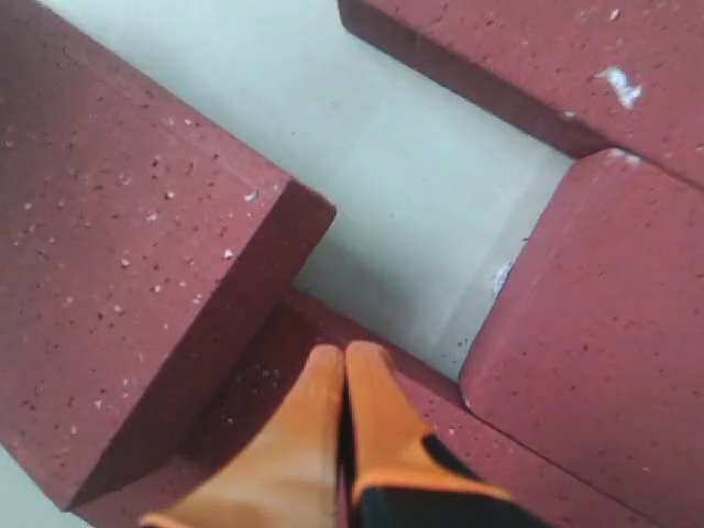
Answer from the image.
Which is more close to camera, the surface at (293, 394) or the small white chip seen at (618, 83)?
surface at (293, 394)
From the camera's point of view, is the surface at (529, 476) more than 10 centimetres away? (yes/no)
yes
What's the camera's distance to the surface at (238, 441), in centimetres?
21.9
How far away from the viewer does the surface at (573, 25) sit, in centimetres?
20.8
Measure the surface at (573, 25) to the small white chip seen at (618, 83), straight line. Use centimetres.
2.8
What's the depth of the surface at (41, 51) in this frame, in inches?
6.7
